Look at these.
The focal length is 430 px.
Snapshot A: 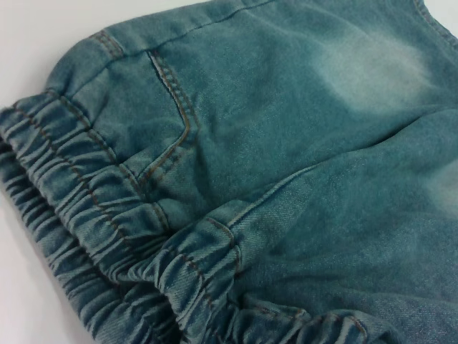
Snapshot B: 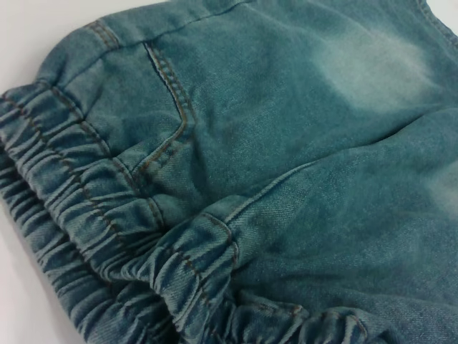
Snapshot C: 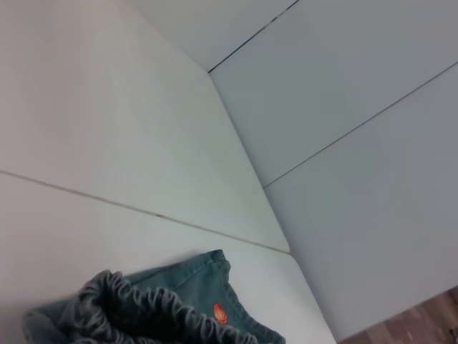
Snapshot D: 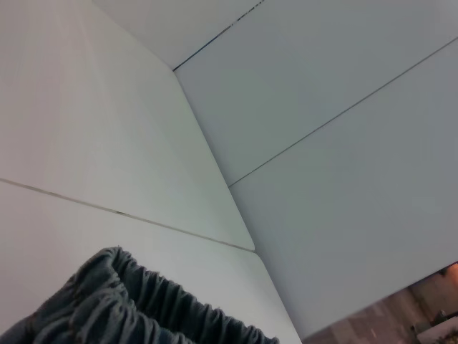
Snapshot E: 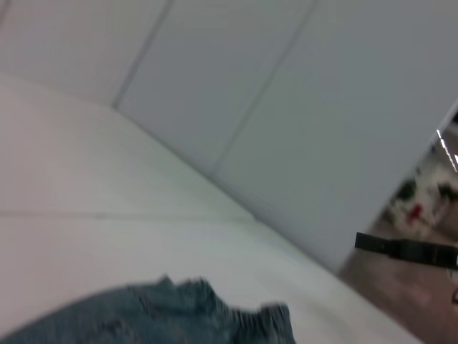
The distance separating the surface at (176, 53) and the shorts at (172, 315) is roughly 89.3 cm.
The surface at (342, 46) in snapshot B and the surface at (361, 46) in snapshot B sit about 2.7 cm from each other.
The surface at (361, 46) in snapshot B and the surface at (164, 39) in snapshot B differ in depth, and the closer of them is the surface at (164, 39) in snapshot B.
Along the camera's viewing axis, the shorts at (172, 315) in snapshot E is 41.9 cm out.
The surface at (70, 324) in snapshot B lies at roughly 18.6 cm from the camera.
